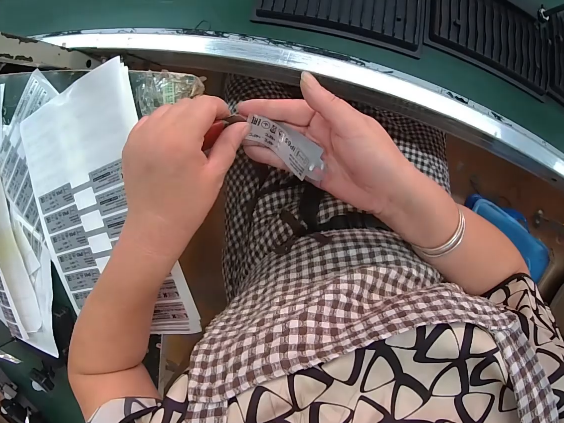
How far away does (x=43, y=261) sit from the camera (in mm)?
337

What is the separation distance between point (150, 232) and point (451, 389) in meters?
0.237

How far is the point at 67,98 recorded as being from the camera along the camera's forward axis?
0.276 m

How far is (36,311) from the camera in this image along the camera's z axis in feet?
1.091

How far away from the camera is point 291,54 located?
0.282m

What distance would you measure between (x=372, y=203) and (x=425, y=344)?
0.116 m

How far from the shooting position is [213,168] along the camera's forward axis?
0.221 metres

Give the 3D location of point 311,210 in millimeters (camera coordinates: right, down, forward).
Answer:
(35, -1, 364)

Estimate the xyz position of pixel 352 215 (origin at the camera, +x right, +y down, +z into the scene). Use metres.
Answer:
(0.080, 0.005, 0.342)

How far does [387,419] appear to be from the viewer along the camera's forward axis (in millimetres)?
147

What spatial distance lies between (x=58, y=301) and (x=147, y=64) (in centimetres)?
39.1

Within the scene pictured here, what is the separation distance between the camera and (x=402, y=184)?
0.216 m

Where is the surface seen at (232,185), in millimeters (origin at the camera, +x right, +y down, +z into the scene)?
(-78, -40, 475)

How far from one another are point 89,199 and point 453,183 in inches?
48.78

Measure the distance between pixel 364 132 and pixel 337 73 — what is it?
0.113 meters

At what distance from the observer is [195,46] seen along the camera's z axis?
0.288m

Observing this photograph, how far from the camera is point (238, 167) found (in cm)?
46.8
